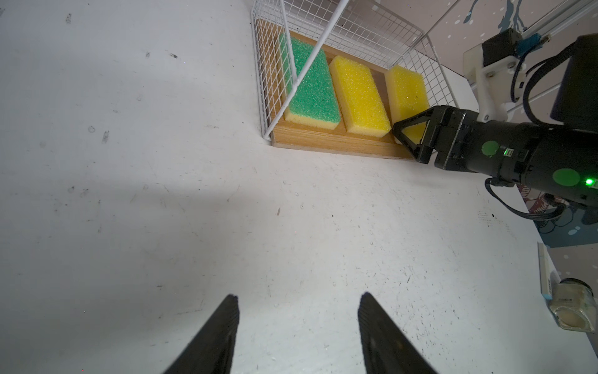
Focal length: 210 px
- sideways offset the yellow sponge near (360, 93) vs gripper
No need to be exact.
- 94 mm right
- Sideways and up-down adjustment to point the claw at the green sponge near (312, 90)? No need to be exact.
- 21 mm right, 66 mm up
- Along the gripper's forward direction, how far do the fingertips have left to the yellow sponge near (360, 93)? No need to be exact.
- 261 mm
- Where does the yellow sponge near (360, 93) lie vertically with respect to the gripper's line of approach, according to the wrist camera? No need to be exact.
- 59 mm up
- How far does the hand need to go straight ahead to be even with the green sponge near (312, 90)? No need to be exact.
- 215 mm
